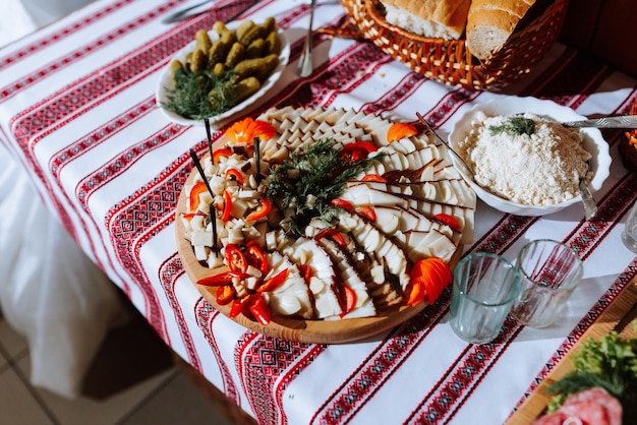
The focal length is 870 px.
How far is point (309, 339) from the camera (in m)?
0.921
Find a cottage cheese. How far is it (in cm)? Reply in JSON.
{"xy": [526, 160], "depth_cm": 98.0}
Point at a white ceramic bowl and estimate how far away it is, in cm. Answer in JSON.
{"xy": [544, 111], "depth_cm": 107.9}
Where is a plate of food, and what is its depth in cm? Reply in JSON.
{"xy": [324, 223], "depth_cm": 96.1}
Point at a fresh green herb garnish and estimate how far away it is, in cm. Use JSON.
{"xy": [312, 182], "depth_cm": 99.9}
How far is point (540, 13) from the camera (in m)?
1.081
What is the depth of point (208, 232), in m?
0.966
